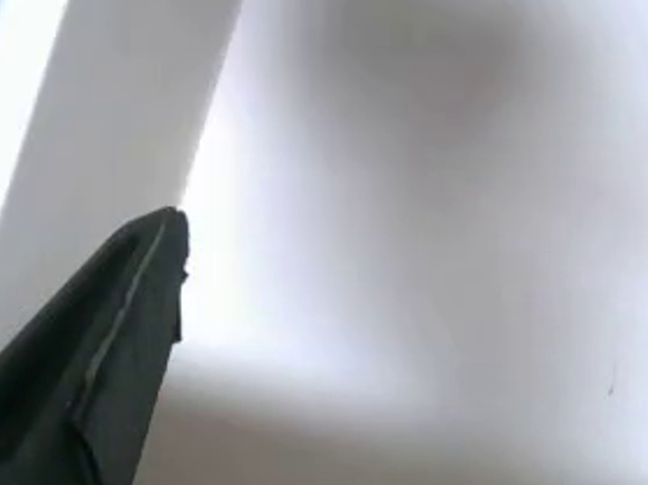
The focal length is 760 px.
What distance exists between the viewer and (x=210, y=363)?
0.35 meters

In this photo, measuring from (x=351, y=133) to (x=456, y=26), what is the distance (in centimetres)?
7.1

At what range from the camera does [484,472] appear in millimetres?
334

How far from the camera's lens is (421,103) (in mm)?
352

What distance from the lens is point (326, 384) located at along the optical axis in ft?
1.13

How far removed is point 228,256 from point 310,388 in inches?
2.77

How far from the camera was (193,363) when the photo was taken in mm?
352

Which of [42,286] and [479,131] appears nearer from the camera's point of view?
[42,286]

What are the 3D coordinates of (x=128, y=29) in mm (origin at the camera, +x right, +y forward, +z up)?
(-65, 268, 72)

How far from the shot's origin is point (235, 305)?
13.86 inches

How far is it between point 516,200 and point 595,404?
0.10m

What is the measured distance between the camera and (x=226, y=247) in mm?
354

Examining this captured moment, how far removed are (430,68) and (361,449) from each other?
0.18 m

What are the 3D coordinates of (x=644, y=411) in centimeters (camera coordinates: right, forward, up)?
(14.5, 32.8, -7.7)

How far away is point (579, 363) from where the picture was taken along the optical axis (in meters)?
0.33

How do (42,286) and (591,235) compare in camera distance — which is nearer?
(42,286)

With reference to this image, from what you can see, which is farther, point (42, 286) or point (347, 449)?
point (347, 449)

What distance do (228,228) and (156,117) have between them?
0.216ft

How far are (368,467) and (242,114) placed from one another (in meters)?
0.17

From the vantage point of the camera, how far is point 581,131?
0.34m

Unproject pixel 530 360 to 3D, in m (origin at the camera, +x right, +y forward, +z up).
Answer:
(0.094, 0.336, -0.054)
